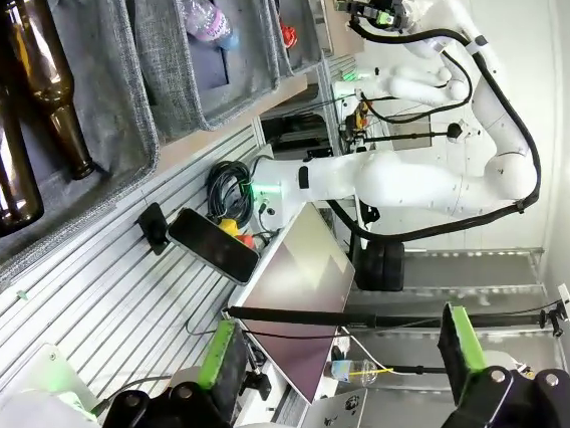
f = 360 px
> How much distance separates the camera from the surface at (463, 288), in metres?
Roughly 3.34 meters.
> Can you tell how far the surface at (528, 272) is from the camera, in metres?
Roughly 3.28 meters.
> How long would a straight line from the surface at (7, 215) to the surface at (524, 111) be, in metres?
Roughly 3.82 meters.
> How far is the surface at (356, 164) from me, looking through this camera, in metres?
Roughly 0.89 meters.
> Looking at this photo, what's the depth of the surface at (524, 111), in metres?
Roughly 2.90 meters.
> How far does the camera sit from the surface at (519, 339), in metres?
Roughly 2.67 meters.
